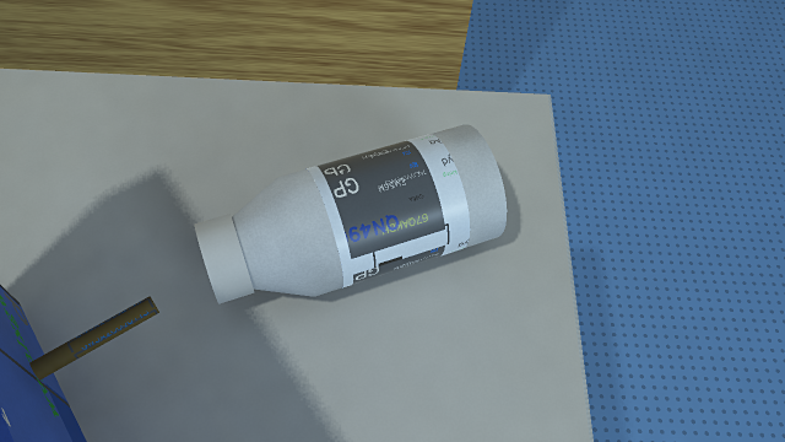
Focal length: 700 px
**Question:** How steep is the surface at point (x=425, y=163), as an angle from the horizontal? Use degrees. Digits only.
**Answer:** 1

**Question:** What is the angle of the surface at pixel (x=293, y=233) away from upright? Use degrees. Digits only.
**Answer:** 55

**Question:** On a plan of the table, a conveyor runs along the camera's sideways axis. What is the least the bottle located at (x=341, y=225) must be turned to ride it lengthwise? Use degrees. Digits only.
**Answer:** 21

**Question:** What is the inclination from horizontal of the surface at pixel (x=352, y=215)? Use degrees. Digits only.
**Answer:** 26

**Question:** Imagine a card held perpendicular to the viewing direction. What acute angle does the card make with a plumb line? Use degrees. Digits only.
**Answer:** 59

